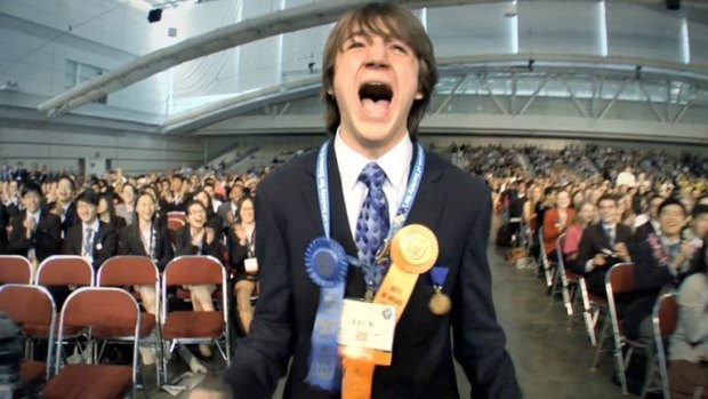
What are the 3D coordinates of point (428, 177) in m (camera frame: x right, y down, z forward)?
(0.17, -0.05, 1.21)

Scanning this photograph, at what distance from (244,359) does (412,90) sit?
2.27 ft

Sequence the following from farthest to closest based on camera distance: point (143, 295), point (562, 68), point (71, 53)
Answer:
1. point (562, 68)
2. point (71, 53)
3. point (143, 295)

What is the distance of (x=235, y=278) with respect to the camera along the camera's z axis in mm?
5414

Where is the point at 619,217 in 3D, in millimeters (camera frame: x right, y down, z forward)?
(3055, 210, 6059)

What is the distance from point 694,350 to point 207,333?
11.3 ft

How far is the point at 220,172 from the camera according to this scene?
115ft

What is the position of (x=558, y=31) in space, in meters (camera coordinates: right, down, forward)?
(10.01, -8.19, 25.70)

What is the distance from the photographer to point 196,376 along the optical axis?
4488 millimetres

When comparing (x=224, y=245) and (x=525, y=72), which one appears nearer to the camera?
(x=224, y=245)

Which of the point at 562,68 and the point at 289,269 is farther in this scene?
the point at 562,68

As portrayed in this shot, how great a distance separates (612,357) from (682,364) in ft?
6.46

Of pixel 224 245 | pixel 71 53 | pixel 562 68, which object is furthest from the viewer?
pixel 562 68

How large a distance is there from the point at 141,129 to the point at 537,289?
1091 inches

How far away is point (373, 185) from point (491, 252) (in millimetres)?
10680

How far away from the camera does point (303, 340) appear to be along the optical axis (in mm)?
1164

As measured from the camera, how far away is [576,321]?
20.5ft

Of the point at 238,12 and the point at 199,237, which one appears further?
the point at 238,12

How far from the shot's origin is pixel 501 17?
25938mm

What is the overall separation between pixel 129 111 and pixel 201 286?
26.7 m

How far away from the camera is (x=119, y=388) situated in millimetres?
2908

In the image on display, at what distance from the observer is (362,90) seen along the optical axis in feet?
3.78

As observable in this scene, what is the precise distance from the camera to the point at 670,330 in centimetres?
368
